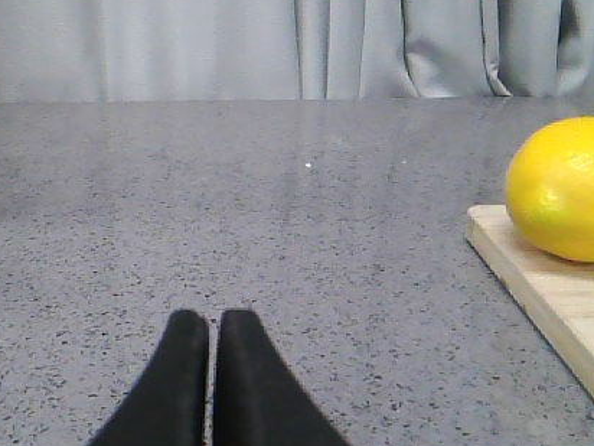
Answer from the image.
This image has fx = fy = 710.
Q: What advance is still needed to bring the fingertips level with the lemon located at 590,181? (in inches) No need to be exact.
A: 7 in
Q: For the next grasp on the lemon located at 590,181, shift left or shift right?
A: Right
